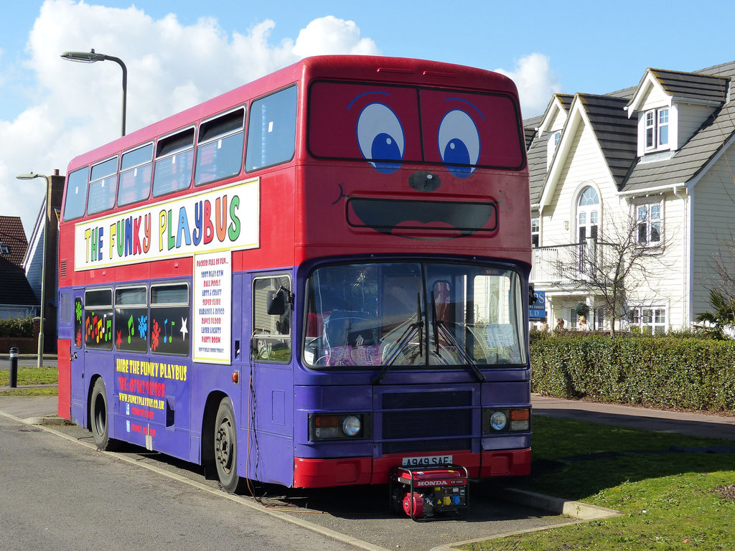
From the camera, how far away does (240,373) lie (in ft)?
33.9

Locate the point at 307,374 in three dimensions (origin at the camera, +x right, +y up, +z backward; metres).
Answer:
(-0.56, -0.92, -8.96)

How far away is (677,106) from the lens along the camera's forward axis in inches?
1158

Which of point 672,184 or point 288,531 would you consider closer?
point 288,531

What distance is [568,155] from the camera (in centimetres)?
3353

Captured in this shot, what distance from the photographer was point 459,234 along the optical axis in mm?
9672

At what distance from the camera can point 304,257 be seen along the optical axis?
906 centimetres

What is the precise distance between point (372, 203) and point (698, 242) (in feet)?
70.1

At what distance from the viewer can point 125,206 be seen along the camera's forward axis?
46.0ft

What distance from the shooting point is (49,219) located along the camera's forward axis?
58375mm

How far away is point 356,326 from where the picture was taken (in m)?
9.09

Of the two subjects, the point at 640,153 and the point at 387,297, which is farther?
the point at 640,153

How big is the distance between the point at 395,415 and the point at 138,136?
6.94 metres

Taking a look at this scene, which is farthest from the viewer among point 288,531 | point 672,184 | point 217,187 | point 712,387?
point 672,184

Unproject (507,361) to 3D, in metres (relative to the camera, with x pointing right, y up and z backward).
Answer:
(1.41, -0.86, -9.72)

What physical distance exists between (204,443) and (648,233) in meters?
21.2

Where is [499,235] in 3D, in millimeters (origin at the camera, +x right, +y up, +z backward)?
(1353, 407, -9859)

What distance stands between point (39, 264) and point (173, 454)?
52.1 m

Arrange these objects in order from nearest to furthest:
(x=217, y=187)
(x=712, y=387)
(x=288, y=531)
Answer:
1. (x=288, y=531)
2. (x=217, y=187)
3. (x=712, y=387)

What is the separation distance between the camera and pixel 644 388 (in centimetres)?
1878

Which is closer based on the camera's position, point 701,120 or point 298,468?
point 298,468

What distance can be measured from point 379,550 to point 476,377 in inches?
89.0

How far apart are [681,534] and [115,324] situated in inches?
361
